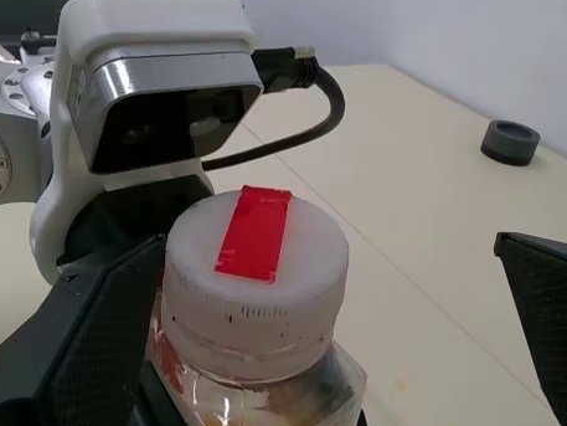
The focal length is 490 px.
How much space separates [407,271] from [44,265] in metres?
0.298

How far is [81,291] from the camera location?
7.2cm

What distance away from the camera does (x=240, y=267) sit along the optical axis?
0.100m

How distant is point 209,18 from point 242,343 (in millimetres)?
77

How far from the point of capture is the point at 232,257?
4.04 inches

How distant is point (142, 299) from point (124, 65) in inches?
2.05

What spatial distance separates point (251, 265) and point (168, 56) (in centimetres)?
5.1

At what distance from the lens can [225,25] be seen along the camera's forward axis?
0.118m

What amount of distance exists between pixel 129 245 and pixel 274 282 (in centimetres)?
2.9

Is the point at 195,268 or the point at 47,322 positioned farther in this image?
the point at 195,268

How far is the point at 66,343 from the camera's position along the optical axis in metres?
0.062

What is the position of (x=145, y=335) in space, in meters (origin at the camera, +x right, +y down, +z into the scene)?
(-0.025, 0.023, 0.089)

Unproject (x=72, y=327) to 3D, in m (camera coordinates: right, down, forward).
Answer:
(-0.028, 0.015, 0.065)

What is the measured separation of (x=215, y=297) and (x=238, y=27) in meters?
0.067

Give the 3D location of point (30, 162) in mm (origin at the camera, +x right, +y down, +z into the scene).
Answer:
(-101, -20, 192)

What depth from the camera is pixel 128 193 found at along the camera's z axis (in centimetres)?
15.8

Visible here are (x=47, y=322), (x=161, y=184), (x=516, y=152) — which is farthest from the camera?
(x=516, y=152)

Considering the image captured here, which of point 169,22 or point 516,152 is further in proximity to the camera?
point 516,152

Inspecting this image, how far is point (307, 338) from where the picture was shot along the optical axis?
101 millimetres

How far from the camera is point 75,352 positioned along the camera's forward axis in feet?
0.204

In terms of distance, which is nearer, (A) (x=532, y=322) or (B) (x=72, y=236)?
(A) (x=532, y=322)

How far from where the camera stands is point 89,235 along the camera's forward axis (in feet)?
0.511

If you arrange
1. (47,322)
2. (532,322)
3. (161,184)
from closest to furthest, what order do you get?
(47,322)
(532,322)
(161,184)
